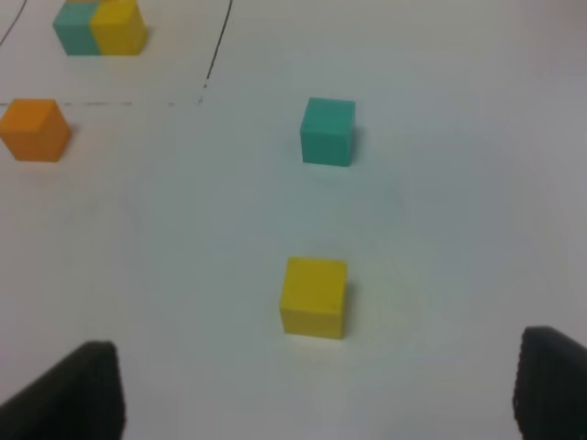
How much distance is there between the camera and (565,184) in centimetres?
40.2

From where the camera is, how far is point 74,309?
0.369 meters

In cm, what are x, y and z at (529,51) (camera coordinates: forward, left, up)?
(50.0, -21.3, 15.4)

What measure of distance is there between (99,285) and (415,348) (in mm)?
213

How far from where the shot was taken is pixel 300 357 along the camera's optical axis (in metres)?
0.336

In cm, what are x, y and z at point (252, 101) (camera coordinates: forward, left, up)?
(48.8, 3.4, 10.8)

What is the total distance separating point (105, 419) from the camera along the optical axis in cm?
11.2

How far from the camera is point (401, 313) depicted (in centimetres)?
34.8

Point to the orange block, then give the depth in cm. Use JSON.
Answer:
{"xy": [35, 129], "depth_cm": 43.4}

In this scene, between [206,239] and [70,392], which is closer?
[70,392]

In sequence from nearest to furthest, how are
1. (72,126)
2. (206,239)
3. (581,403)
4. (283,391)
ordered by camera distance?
(581,403) < (283,391) < (206,239) < (72,126)

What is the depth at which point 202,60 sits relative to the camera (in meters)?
0.529

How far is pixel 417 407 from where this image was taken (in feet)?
1.024

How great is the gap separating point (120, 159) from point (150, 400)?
0.685 ft

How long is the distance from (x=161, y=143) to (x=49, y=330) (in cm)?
17.6

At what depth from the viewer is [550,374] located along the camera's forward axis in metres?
0.103

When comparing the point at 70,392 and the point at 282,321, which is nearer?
the point at 70,392

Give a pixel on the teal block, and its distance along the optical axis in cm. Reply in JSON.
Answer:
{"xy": [327, 131], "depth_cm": 40.6}

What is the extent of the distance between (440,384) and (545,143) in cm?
21.9
